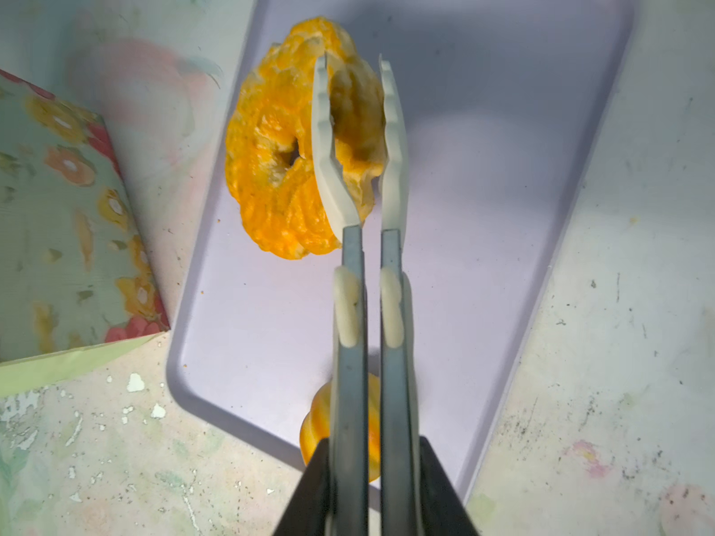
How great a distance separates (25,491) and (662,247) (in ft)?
2.075

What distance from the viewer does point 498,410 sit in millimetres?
204

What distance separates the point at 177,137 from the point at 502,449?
0.366 m

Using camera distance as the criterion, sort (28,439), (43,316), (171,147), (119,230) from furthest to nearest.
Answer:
1. (28,439)
2. (171,147)
3. (119,230)
4. (43,316)

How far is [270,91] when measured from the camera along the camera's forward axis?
0.572 feet

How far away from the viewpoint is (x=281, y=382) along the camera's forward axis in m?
0.256

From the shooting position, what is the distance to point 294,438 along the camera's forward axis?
253 mm

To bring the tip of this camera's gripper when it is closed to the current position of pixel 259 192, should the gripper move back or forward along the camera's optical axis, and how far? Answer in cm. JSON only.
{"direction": "forward", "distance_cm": 8.7}

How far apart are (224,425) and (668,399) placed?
0.334 m

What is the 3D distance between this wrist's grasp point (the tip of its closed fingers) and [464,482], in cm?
17.3

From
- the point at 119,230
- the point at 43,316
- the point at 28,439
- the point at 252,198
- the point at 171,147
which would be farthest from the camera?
the point at 28,439

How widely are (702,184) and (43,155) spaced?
45.1cm

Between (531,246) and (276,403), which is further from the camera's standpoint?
(276,403)

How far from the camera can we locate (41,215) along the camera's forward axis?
0.213m

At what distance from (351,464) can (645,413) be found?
236 mm

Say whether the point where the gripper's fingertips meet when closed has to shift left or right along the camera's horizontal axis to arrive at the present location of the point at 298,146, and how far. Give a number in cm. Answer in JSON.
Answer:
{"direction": "left", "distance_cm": 3.7}

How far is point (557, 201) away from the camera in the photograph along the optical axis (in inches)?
8.10

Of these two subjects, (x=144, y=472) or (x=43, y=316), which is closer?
(x=43, y=316)

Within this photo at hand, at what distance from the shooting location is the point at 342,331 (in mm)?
84

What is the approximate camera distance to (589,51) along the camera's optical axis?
0.665 feet

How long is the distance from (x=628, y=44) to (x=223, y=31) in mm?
309

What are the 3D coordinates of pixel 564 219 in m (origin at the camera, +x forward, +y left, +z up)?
(0.204, -0.143, 0.031)

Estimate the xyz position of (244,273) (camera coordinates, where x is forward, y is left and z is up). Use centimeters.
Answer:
(26.5, 9.7, -0.5)

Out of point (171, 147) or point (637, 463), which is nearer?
point (637, 463)

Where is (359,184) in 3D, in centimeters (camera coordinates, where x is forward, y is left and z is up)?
(16.7, -0.1, 4.2)

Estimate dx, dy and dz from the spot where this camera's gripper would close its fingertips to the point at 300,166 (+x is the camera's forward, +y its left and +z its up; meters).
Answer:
(0.077, 0.034, 0.106)

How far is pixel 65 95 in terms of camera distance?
1.041 ft
